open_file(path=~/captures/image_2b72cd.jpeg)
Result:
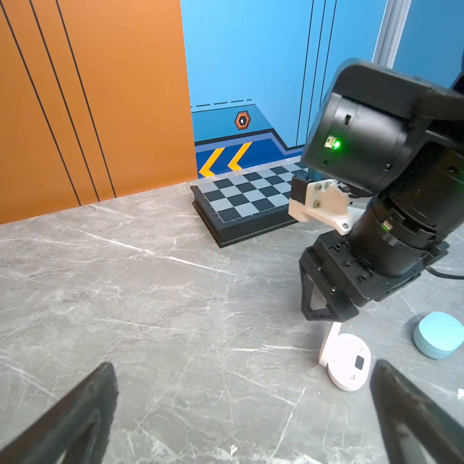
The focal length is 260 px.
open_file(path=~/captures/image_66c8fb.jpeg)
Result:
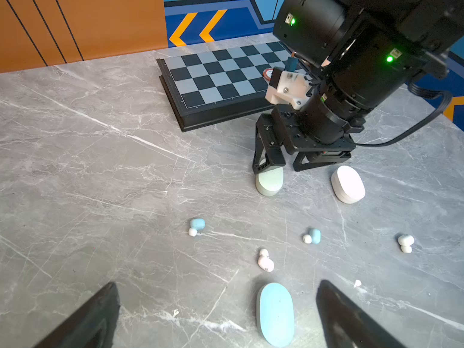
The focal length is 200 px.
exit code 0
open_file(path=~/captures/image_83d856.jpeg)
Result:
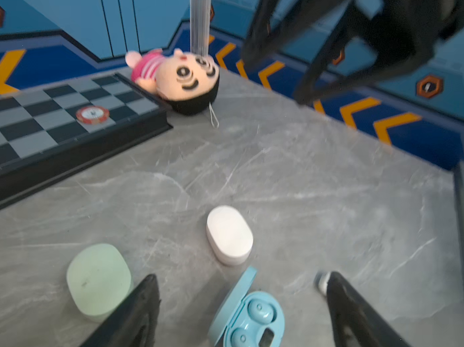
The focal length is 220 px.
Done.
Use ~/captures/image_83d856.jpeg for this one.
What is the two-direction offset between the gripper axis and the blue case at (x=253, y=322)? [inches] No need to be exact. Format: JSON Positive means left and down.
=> {"left_in": 0, "down_in": 4}
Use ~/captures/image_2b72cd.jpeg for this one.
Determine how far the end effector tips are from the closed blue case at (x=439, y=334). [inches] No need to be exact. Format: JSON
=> {"value_in": 13}
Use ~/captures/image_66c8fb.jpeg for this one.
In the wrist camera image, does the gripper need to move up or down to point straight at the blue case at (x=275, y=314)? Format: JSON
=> {"value": "down"}
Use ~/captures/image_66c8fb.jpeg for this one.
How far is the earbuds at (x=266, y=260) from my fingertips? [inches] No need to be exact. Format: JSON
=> {"value_in": 8}
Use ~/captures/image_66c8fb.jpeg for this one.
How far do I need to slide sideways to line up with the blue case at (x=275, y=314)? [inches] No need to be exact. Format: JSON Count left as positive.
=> {"left_in": -3}
